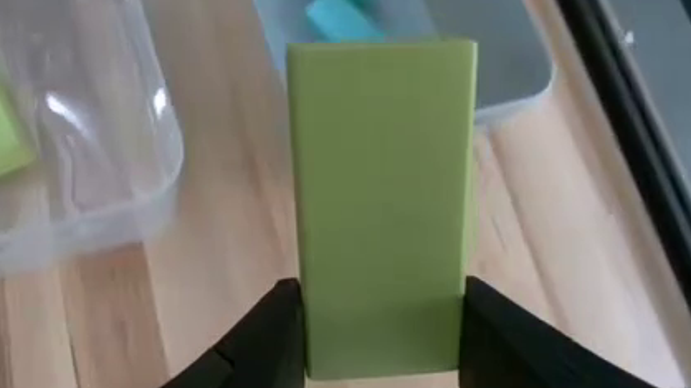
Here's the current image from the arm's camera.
Q1. Which is closer to where the photo was taken from, the spot at pixel (190, 291) or the spot at pixel (491, 101)?
[1] the spot at pixel (491, 101) [2] the spot at pixel (190, 291)
A1. 2

Q2. Work out whether the spot at pixel (610, 58) or the spot at pixel (215, 137) is the more distant one.
[1] the spot at pixel (215, 137) [2] the spot at pixel (610, 58)
A2. 2

Q3. So how far is the spot at pixel (228, 42) from the spot at pixel (463, 5)?
[1] 0.079 metres [2] 0.278 metres [3] 0.148 metres
A3. 3

